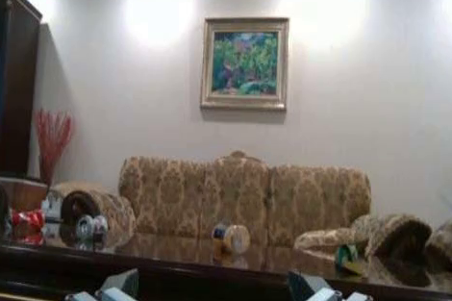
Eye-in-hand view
What distance is the framed painting at (244, 64) from the camera at? Give it in metres.

It's roughly 2.8 meters from the lens.

Grasp planning: width of the framed painting at (244, 64)? Give it in metres.

About 0.8 meters.

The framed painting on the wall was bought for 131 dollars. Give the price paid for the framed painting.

The framed painting cost 131 dollars.

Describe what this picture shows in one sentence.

A patterned sofa stands against a pale wall below a framed painting, with several small items on a dark glossy table in front of it.

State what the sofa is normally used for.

A sofa is normally used for sitting or lounging on.

